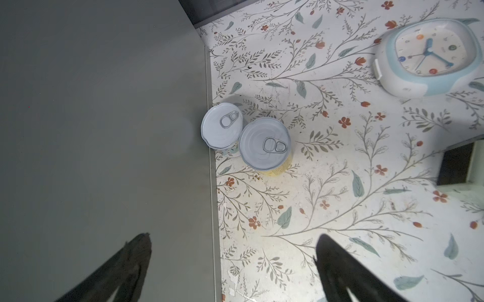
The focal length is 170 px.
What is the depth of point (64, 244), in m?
0.11
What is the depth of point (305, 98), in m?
0.30
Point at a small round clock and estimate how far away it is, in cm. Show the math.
Pixel: (427, 61)
Edge pixels: (420, 21), (433, 95)
Apparent size = √((433 - 420)² + (95 - 21)²) = 75 px
True size ≈ 10.3 cm
Distance = focal length · true size / apparent size = 170 · 10.3 / 75 = 23.3 cm
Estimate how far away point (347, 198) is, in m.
0.24
